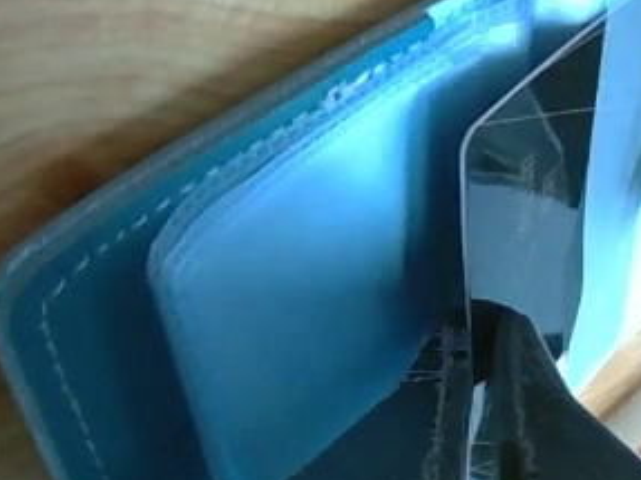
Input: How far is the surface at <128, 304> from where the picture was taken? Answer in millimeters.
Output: Around 98 mm.
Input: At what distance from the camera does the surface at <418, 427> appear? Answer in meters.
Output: Around 0.097 m.
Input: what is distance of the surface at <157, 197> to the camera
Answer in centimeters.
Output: Around 9.6 cm.
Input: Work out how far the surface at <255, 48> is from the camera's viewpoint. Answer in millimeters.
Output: Around 104 mm.
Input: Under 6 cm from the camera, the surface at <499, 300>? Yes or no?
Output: No.
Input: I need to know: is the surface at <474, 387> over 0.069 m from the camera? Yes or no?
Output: Yes.
